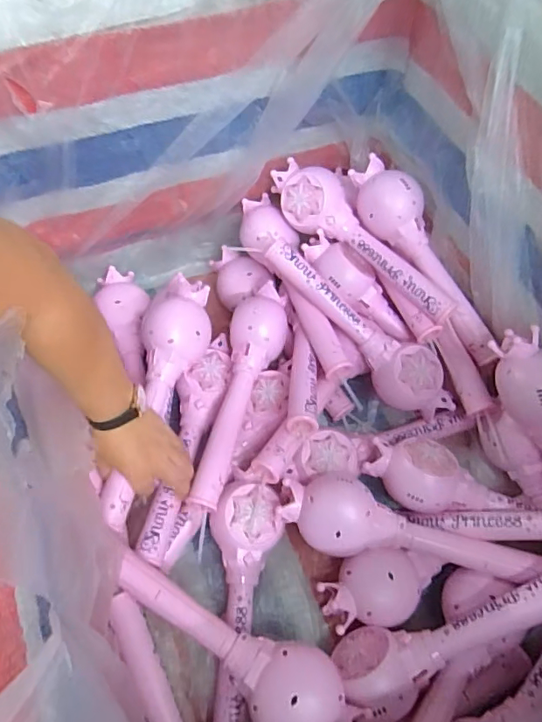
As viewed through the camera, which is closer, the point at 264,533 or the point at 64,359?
the point at 64,359

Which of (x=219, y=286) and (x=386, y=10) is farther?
(x=219, y=286)

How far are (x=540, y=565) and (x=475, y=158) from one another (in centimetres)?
43.7

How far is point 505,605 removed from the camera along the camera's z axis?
1.607 feet

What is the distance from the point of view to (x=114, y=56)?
516mm

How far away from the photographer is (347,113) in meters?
0.706

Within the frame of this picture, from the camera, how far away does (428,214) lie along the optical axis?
69.0cm

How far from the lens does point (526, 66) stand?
1.577 feet

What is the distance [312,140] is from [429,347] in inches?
13.43

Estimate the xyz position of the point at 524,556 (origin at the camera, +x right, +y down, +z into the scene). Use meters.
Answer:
(0.271, 0.208, 0.537)

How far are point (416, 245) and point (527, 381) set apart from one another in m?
0.221

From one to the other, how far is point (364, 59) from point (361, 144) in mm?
111

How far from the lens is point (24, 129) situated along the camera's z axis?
1.788ft

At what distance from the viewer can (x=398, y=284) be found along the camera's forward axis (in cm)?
64.9

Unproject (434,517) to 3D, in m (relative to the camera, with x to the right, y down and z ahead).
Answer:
(0.190, 0.182, 0.587)

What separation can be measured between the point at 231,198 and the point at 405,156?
0.250 m

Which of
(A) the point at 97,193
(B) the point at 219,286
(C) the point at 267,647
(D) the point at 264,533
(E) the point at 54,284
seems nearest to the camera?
(E) the point at 54,284

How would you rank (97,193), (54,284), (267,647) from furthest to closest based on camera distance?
1. (97,193)
2. (267,647)
3. (54,284)

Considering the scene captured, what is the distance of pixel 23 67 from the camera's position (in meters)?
0.490

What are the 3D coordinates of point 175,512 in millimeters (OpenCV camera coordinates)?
(-111, 176, 583)

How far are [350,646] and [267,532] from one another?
0.471ft

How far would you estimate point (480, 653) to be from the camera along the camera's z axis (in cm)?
51.1

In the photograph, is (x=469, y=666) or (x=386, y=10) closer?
(x=469, y=666)
